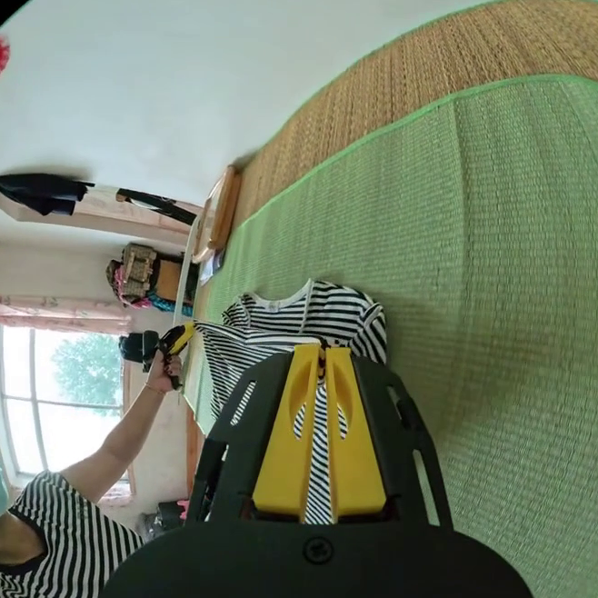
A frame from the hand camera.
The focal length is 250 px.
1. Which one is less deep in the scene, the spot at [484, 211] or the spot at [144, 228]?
The spot at [484, 211]
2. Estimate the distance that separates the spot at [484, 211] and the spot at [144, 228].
291.4 cm
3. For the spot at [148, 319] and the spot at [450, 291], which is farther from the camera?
The spot at [148, 319]
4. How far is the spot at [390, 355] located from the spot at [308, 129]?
64.6 cm
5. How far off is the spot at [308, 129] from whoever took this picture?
63.7 cm
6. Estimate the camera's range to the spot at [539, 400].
14.0 cm
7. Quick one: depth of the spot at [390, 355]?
29.2 cm
